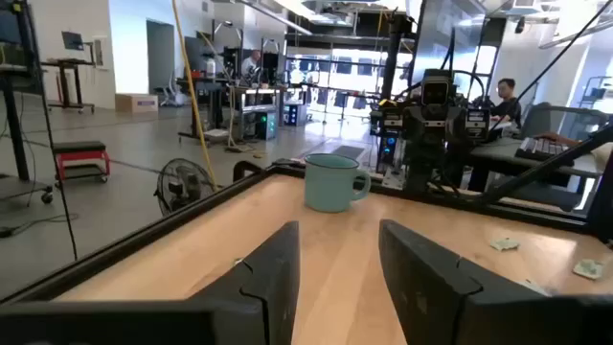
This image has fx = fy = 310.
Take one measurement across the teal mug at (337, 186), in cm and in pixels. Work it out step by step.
Real size ≈ 12.6 cm
Opposite edges: (337, 155), (337, 212)
Apparent size = 212 - 155 = 57 px
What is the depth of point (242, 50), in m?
4.80
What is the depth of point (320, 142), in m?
5.01
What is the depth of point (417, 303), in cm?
7.6
